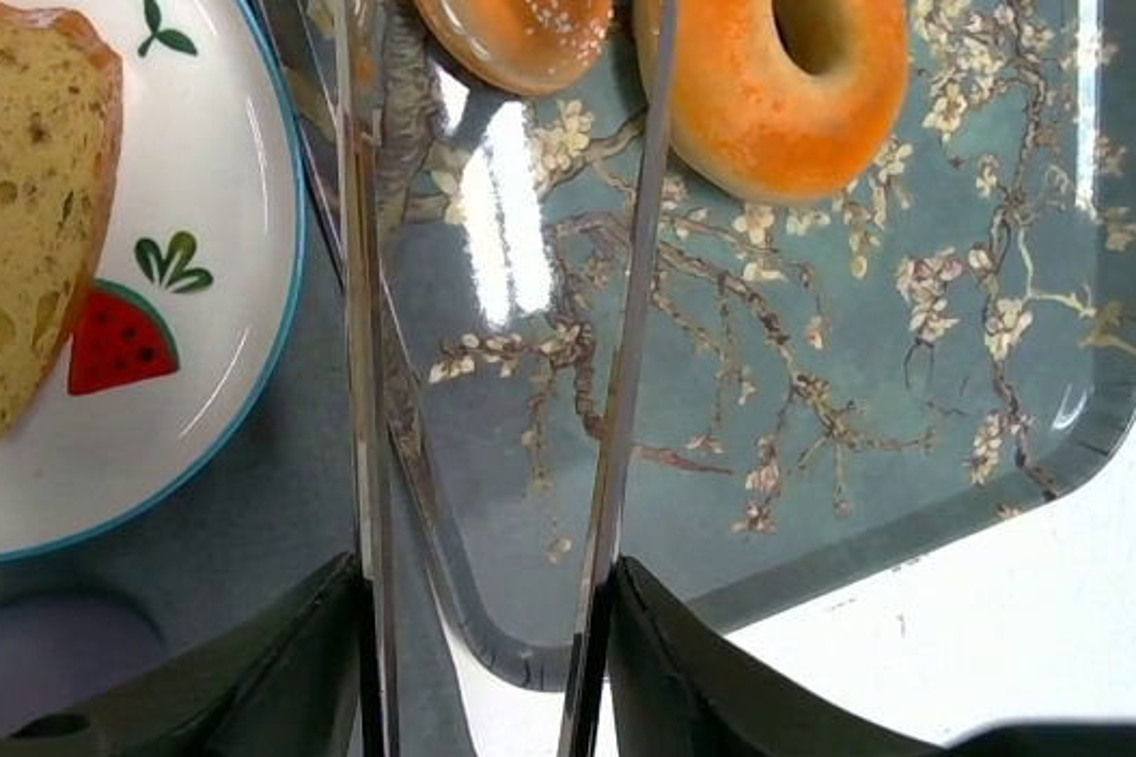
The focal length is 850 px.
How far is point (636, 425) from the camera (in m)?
0.31
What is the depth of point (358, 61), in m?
0.24
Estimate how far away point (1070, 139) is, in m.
0.32
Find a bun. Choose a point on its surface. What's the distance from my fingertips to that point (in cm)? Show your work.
Where the fingertips would meet: at (486, 572), depth ≈ 14.9 cm
Bun: at (501, 3), depth ≈ 21.4 cm
Forward = object depth − fingertip depth = 21.4 − 14.9 = 6.5 cm
Right of the fingertips ≈ 0.1 cm
Down from the fingertips ≈ -13.8 cm
Total distance = √(forward² + right² + down²) = √(6.5² + 0.1² + (-13.8)²) = 15.3 cm
